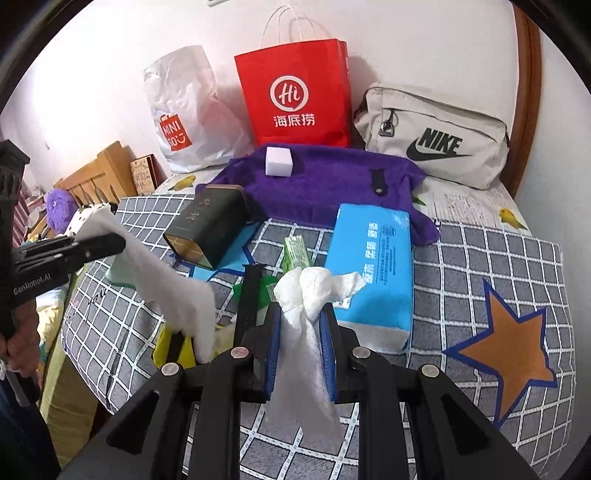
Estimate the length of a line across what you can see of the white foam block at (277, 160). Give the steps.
Actual size ~ 5.2 cm
Endpoints: (265, 160), (292, 162)
Size in the image = sqrt((292 - 265)**2 + (162 - 160)**2) = 27 px
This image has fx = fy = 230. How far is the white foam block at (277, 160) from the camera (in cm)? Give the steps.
Distance = focal length * actual size / size in the image = 230 * 5.2 / 27 = 44.3 cm
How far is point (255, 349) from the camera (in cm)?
7.8
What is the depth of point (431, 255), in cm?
26.7
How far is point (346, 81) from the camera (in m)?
0.38
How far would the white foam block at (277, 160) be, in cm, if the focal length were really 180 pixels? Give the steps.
Distance = focal length * actual size / size in the image = 180 * 5.2 / 27 = 34.7 cm
